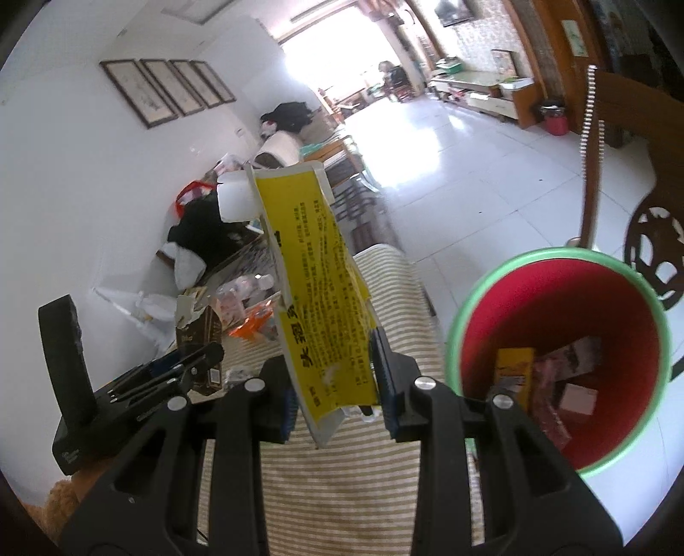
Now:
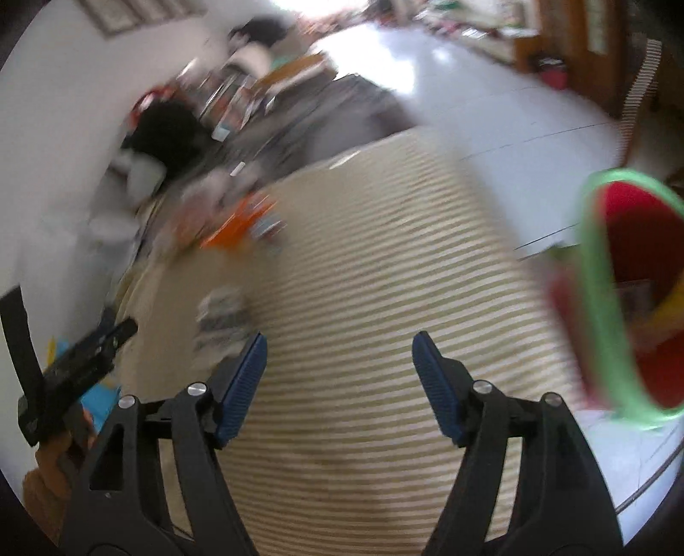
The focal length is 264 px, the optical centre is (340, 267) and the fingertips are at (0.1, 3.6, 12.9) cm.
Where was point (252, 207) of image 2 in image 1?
[264, 309]
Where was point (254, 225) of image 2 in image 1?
[264, 323]
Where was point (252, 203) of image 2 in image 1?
[265, 306]
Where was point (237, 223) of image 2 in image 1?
[254, 320]
